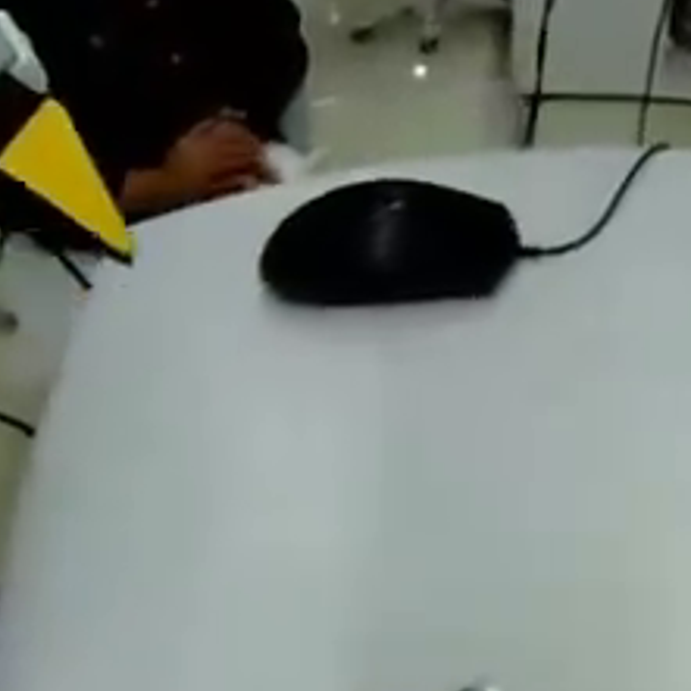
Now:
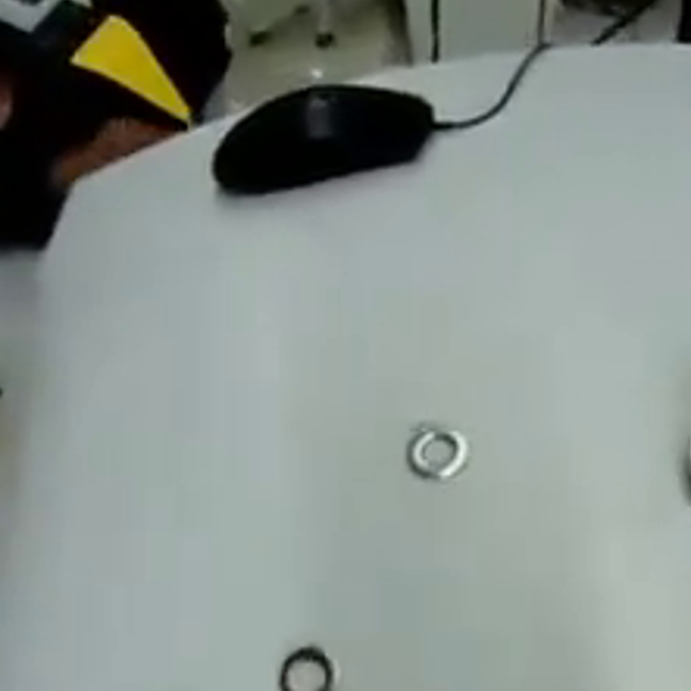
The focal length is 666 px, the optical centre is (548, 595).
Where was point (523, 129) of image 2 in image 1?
[619, 260]
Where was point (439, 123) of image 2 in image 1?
[525, 248]
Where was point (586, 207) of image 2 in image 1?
[680, 394]
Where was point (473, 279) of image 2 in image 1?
[540, 482]
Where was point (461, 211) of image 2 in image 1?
[536, 377]
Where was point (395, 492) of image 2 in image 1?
out of view
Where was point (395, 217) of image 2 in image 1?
[461, 373]
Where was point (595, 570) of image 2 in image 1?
out of view
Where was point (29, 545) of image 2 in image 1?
out of view
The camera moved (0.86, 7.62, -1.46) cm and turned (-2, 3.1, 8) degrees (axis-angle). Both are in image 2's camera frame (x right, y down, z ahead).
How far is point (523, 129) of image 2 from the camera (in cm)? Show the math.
Match in image 1: (619, 260)
Lens distortion: too large to triangulate
Estimated depth ≈ 26.3 cm
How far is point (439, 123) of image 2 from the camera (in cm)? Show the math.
Match in image 1: (525, 248)
Lens distortion: too large to triangulate
Estimated depth ≈ 26.0 cm
